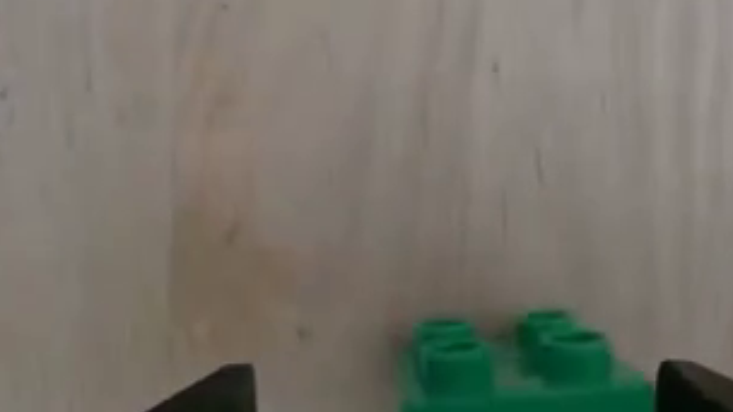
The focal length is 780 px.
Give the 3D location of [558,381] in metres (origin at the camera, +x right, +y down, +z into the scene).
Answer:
(0.025, 0.023, 0.099)

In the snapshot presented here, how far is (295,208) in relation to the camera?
12.4 cm

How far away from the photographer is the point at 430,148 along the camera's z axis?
124 millimetres

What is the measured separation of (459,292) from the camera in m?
0.125

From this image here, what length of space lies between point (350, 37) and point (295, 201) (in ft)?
0.088

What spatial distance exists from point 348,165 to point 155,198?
0.031 metres

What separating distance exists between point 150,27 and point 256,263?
4.0cm

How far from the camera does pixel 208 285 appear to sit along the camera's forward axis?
124mm

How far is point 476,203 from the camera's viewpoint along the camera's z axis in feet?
0.407

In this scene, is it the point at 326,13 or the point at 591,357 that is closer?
the point at 591,357

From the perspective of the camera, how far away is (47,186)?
123mm

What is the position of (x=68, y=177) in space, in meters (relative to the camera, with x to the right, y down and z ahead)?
(-0.047, -0.004, 0.123)

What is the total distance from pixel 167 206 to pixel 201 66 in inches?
0.88

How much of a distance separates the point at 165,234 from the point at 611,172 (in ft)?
0.235

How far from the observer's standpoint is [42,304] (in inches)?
4.89

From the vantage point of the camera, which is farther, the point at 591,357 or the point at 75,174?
the point at 75,174

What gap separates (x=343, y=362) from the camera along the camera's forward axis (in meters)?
0.125

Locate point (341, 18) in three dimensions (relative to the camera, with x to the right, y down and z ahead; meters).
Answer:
(-0.004, -0.029, 0.123)

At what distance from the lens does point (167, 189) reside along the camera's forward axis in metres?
0.124
